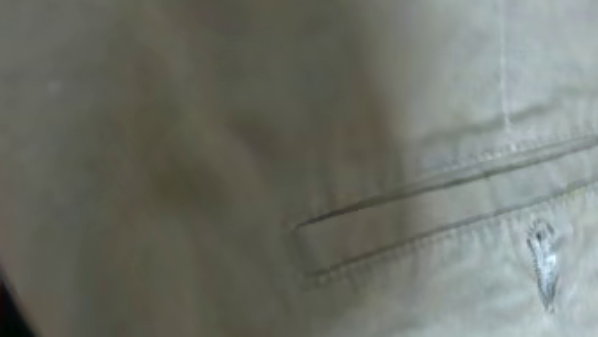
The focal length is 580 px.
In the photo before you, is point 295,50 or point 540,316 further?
point 540,316

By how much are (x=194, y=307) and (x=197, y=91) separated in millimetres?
38

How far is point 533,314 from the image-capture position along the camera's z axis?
0.141 m

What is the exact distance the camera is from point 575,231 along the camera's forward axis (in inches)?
5.87

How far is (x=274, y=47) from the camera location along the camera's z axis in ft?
0.369

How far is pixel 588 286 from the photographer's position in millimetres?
150

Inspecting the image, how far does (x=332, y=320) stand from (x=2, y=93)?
70 millimetres

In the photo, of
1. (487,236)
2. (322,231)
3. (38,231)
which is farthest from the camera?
(487,236)

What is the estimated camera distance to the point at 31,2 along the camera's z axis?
0.094m

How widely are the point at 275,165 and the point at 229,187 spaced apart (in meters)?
0.010

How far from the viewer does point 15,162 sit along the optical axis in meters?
0.090

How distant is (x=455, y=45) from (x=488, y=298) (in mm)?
60

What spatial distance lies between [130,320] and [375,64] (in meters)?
0.070

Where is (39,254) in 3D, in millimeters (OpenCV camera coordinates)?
(-40, 13, 90)

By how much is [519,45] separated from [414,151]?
43 mm

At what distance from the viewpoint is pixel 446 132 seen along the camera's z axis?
13.1 cm

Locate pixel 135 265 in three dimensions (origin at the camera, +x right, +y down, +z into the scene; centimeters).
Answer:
(-2.7, 1.6, 9.4)

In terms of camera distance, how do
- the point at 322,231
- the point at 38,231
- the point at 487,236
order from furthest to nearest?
the point at 487,236
the point at 322,231
the point at 38,231

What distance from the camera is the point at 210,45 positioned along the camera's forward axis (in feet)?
0.350

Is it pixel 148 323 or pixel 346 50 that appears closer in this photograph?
pixel 148 323

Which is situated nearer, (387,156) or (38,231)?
(38,231)

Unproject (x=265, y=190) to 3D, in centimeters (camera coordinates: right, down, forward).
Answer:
(-0.6, 0.4, 10.8)

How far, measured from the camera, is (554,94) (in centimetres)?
14.9
